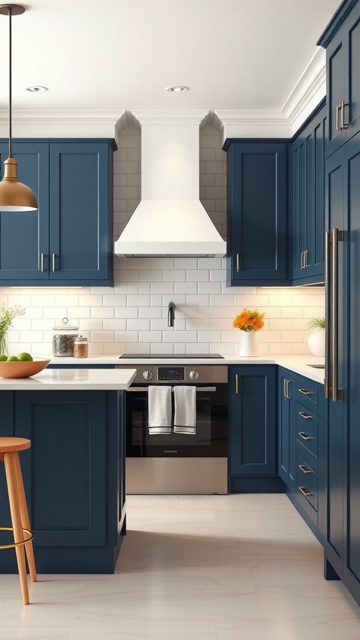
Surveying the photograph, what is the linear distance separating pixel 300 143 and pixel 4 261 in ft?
7.67

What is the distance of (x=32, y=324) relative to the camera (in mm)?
5172

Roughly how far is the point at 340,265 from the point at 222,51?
5.85 ft

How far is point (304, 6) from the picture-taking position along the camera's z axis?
323 cm

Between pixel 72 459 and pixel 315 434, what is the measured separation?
1314 mm

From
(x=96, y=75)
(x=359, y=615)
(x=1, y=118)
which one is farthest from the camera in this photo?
(x=1, y=118)

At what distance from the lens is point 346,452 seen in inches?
104

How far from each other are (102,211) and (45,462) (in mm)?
2273

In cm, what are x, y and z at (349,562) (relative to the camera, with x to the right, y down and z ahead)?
(69, 99, 261)

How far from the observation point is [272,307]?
5191mm

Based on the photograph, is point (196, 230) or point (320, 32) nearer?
point (320, 32)

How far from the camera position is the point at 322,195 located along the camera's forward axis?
396 cm

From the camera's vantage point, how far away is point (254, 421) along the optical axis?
4629 mm

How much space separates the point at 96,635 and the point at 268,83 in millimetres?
3474

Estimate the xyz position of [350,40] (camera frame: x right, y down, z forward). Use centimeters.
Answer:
(70, -114, 261)

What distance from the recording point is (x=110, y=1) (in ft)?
10.4

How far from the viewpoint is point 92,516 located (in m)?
3.09

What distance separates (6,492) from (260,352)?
2634 mm

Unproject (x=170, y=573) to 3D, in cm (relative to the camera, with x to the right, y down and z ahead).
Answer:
(-4, 125, 314)

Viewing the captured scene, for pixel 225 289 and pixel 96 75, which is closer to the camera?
pixel 96 75

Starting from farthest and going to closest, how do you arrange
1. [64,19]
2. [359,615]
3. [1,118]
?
[1,118] > [64,19] > [359,615]

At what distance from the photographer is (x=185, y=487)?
4.61 metres
